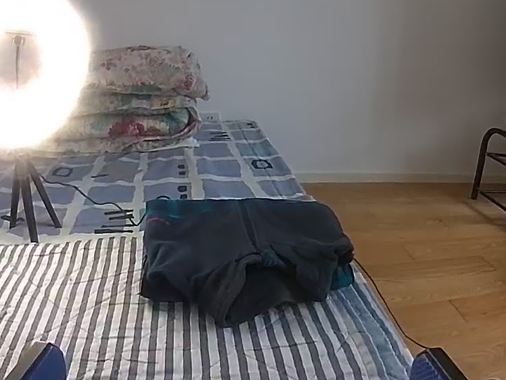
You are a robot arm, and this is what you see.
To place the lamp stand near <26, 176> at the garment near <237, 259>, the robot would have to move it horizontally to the right in the image.
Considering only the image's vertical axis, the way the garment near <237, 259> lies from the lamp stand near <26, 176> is down.
